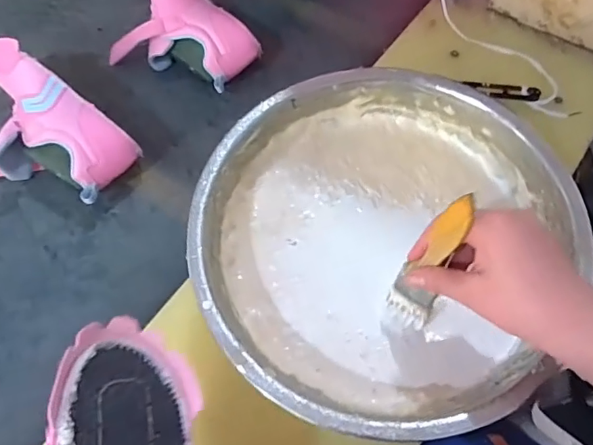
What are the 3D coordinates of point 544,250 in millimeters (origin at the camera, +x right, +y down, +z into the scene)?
(160, 18, 323)

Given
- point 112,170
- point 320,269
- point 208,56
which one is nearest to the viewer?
point 320,269

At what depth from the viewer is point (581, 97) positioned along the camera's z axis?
59.9 cm

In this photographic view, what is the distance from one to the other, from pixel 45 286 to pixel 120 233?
94mm

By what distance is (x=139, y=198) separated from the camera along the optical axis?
0.623 metres

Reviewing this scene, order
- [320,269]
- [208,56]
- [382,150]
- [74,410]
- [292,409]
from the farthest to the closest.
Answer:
[208,56], [382,150], [320,269], [292,409], [74,410]

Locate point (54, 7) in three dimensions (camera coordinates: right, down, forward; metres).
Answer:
(-0.362, -0.323, 0.773)

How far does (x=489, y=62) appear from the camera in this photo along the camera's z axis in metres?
0.630

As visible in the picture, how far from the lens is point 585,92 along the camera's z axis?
23.61 inches

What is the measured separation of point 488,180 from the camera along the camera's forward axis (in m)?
0.518

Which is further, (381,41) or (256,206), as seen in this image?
(381,41)

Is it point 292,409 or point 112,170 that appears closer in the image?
point 292,409

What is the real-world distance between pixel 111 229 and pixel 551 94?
0.546 m

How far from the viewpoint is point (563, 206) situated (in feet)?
1.469

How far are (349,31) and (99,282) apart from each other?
1.574 feet

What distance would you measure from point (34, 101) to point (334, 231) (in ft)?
1.247

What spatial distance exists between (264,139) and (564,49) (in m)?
0.436

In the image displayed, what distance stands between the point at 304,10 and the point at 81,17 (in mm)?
330

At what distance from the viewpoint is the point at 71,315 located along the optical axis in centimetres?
55.8

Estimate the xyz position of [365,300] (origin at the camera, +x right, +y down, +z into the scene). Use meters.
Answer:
(0.063, 0.070, 0.466)

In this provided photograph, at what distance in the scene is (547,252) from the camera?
322mm

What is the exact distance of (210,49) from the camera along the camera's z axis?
65.6 cm
